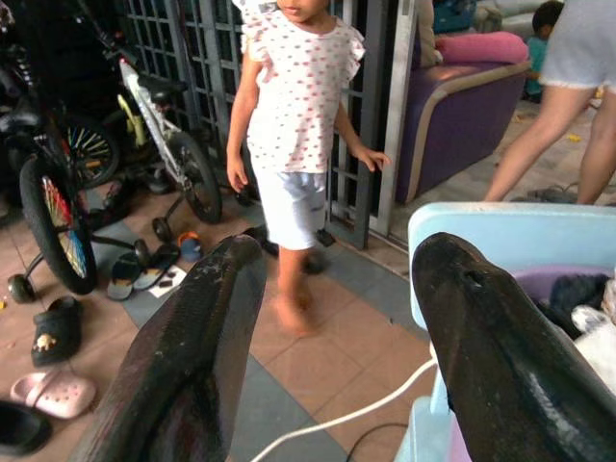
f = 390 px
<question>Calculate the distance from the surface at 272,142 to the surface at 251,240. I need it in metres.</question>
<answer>Estimated: 0.842 m.</answer>
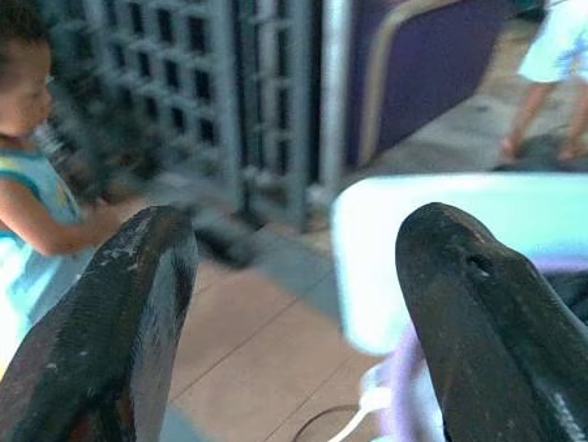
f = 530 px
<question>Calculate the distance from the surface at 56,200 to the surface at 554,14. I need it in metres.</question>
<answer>Estimated: 1.271 m.</answer>
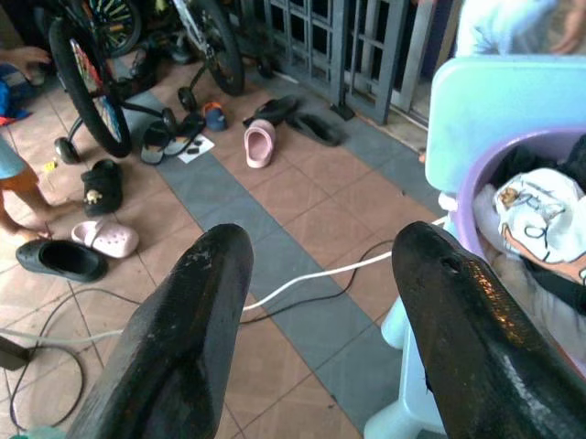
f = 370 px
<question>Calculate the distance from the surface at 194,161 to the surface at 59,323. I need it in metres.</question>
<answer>Estimated: 0.606 m.</answer>
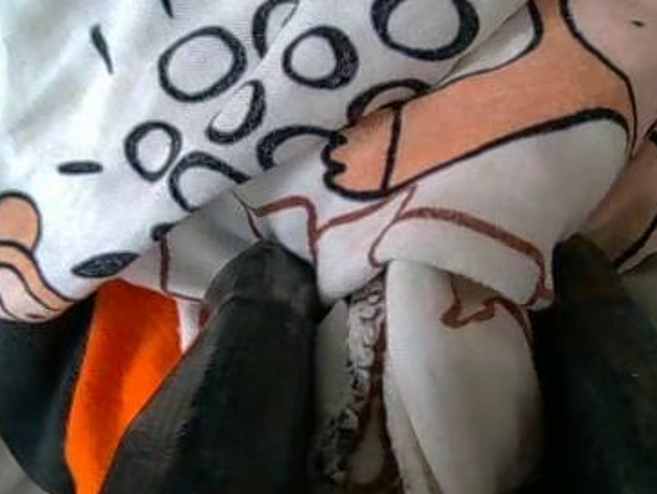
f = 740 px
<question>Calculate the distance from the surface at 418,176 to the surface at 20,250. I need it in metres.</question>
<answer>Estimated: 0.056 m.</answer>
